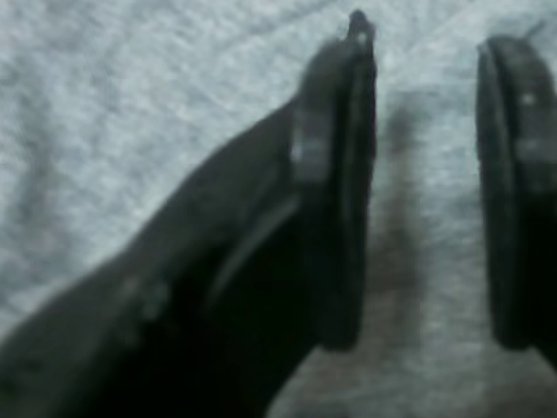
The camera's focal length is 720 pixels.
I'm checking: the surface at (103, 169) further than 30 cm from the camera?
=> no
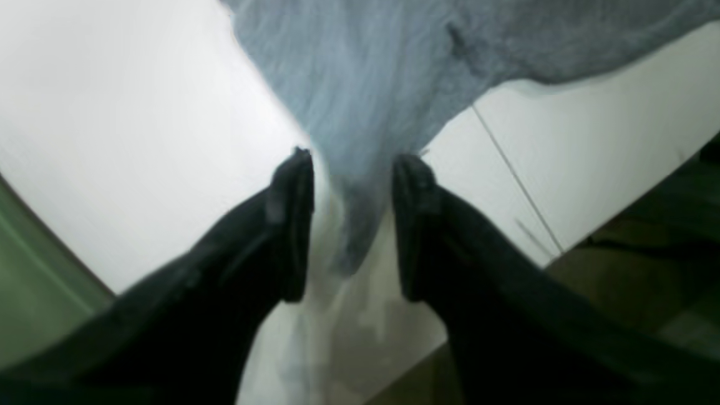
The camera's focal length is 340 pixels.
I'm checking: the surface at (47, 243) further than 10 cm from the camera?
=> yes
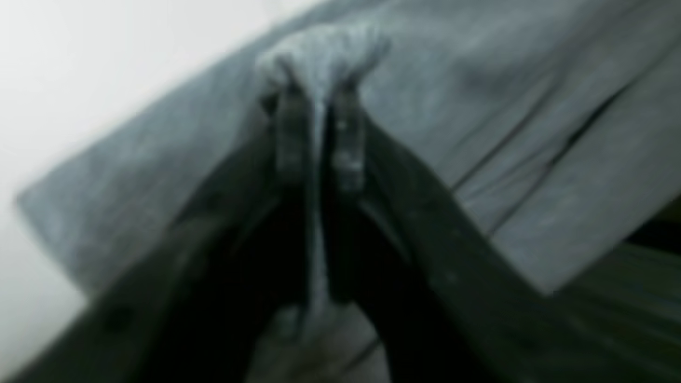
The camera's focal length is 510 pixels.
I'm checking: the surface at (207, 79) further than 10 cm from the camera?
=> yes
